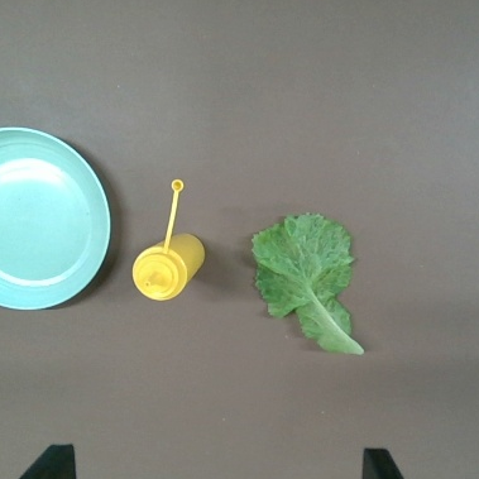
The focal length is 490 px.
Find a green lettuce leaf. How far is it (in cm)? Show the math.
Pixel: (301, 254)
Opposite edges: (298, 216), (311, 338)
Size in the image = √((311 - 298)² + (338 - 216)²) = 123 px
Physical size ≈ 13.8 cm
Distance = focal length × physical size / size in the image = 490 × 13.8 / 123 = 55.0 cm
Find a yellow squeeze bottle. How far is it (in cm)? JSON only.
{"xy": [167, 266], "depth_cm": 41.1}
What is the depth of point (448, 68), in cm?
52.3
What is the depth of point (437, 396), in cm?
58.8
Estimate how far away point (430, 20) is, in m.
0.515
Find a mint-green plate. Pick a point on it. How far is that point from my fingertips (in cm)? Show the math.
Where the fingertips would meet: pixel (223, 459), depth ≈ 16.4 cm
Mint-green plate: pixel (18, 202), depth ≈ 54.7 cm
Forward = object depth - fingertip depth = 54.7 - 16.4 = 38.3 cm
Right of the fingertips ≈ -25.7 cm
Down from the fingertips ≈ -14.8 cm
Distance = √(forward² + right² + down²) = √(38.3² + (-25.7)² + (-14.8)²) = 48.4 cm
